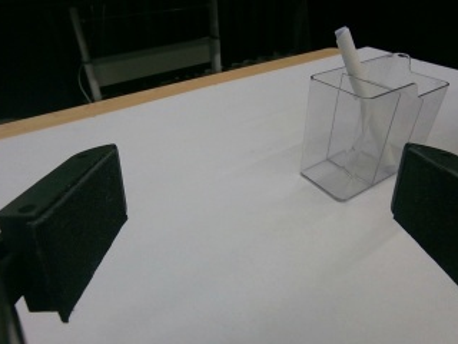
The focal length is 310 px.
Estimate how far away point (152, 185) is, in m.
0.319
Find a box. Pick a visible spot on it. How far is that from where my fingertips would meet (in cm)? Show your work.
Where the fingertips would meet: at (251, 158), depth ≈ 10.8 cm
Box: at (371, 135), depth ≈ 25.5 cm
Ahead = object depth - fingertip depth = 25.5 - 10.8 = 14.7 cm
Right of the fingertips ≈ 10.5 cm
Down from the fingertips ≈ -2.6 cm
Distance = √(ahead² + right² + down²) = √(14.7² + 10.5² + (-2.6)²) = 18.3 cm
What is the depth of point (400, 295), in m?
0.213
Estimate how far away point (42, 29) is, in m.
1.575
